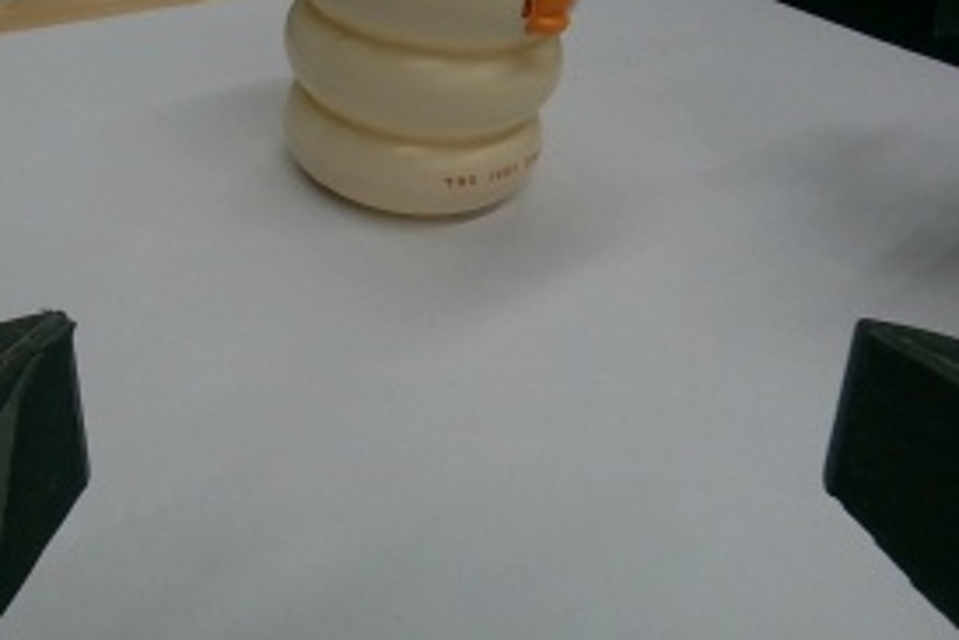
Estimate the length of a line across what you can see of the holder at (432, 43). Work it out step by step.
Real size ≈ 9.4 cm
Edge pixels: (288, 50), (561, 50)
Size in pixels = 561 - 288 = 273 px
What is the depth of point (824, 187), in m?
0.340
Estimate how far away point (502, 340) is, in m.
0.239
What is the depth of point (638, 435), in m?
0.216
